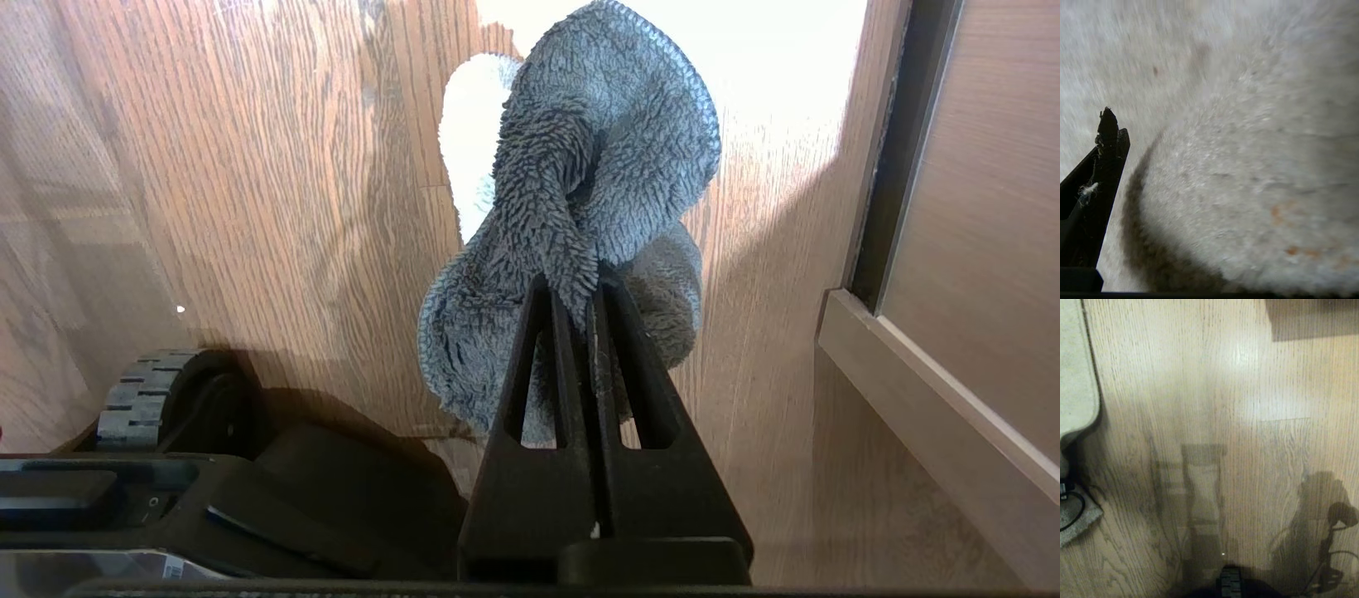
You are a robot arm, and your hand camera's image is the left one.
Work out how far the spot at (x=988, y=251) is from the camera's viewpoint. In millimetres, please. Just the number.
322

Please report the distance between the lens and the spot at (x=864, y=172). In millimetres, please. Just the number.
426

Depth estimate for the spot at (x=785, y=146), please. In millimetres, please. Just the number.
418

